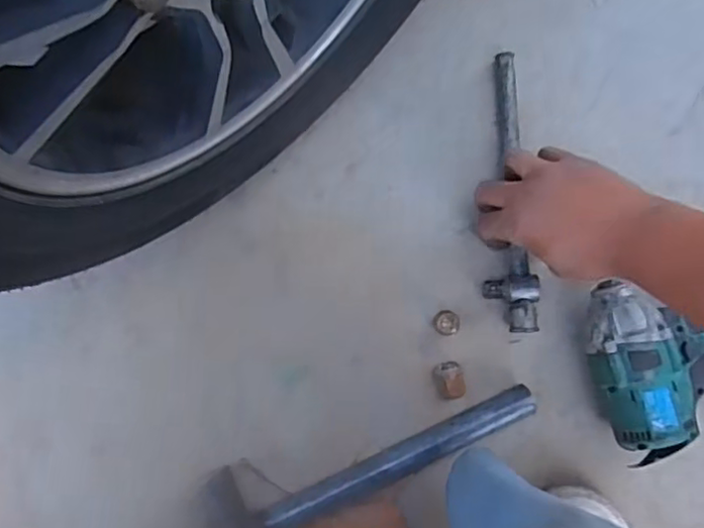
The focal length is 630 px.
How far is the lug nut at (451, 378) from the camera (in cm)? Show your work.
Edges: (449, 360), (449, 399)
True size: about 3.4 cm
Apparent size = 399 - 360 = 39 px
Distance = focal length * true size / apparent size = 630 * 3.4 / 39 = 54.9 cm
